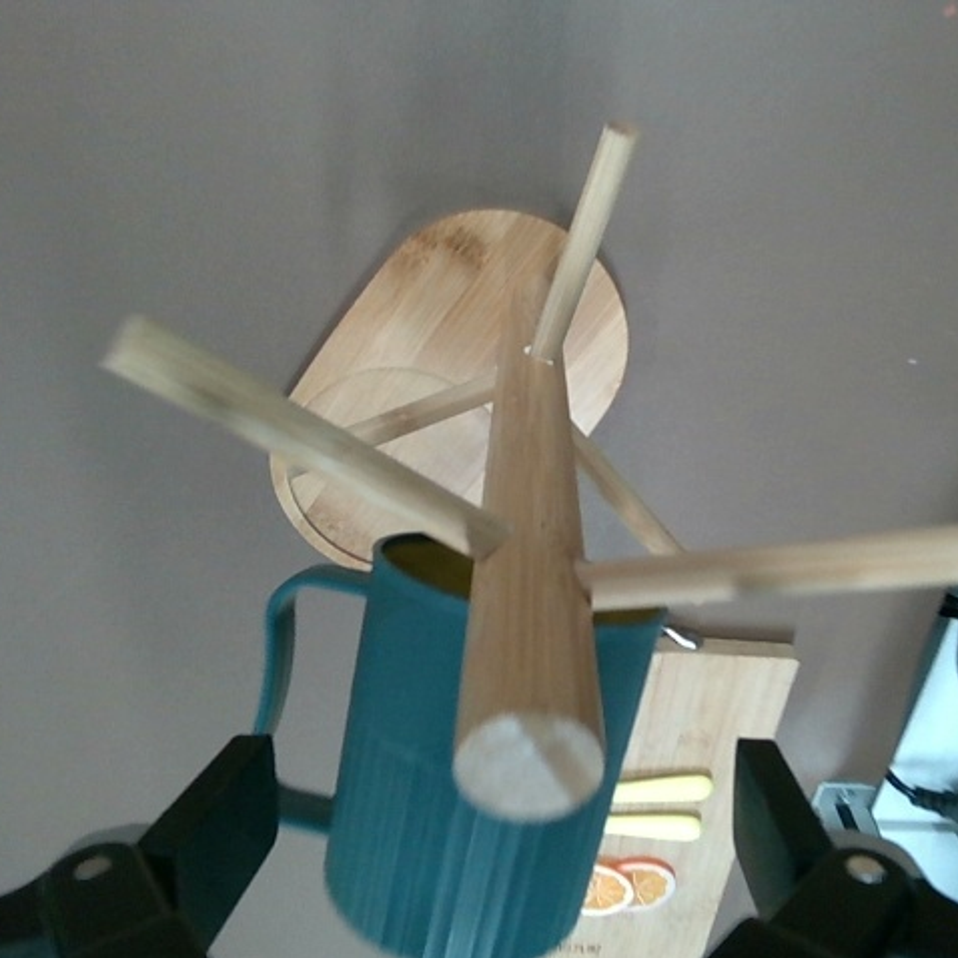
How far sideways must you move the gripper to be aligned with the bamboo cutting board at x=714, y=696? Reply in plain English. Answer: The side-to-side move that centers the gripper on the bamboo cutting board at x=714, y=696 is 4.3 inches right.
Which direction, left or right, aligns the end effector with the cup? Reply in plain English. Answer: The side of the gripper that the cup is on is the left.
From the camera's perspective on the wrist, up or down to point at the cup? Reply in plain English. Answer: In my own camera frame, to point at the cup I have to go down.
What is the forward (approach-axis) distance from the jaw tips to the bamboo cutting board at x=714, y=696? Reply in plain English. Answer: Looking down the gripper's axis, the fingertips are behind the bamboo cutting board at x=714, y=696 by 12.2 inches.
